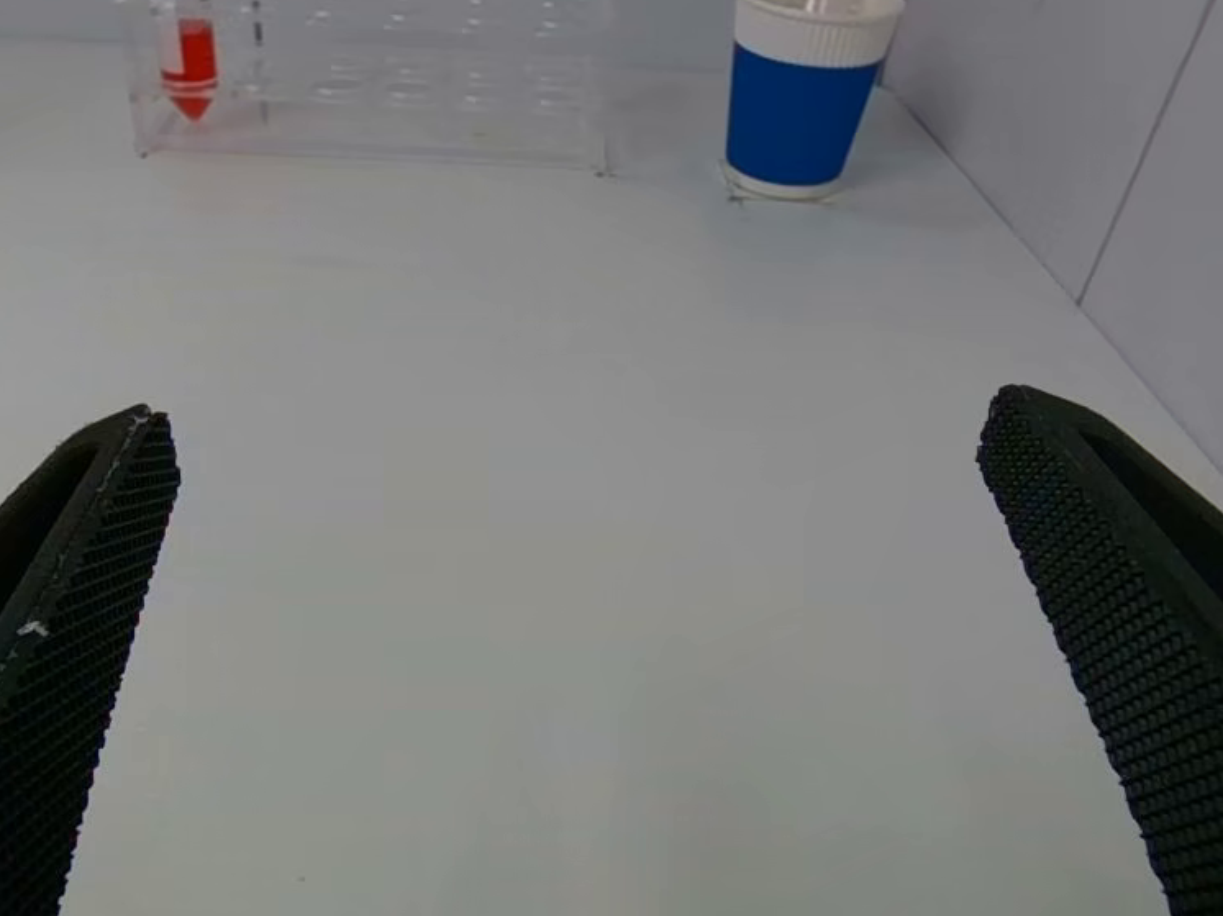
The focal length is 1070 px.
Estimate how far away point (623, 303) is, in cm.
43.2
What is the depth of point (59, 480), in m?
0.109
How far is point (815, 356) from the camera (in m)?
0.407
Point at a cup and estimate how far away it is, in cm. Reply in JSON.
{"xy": [805, 64], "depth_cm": 47.5}
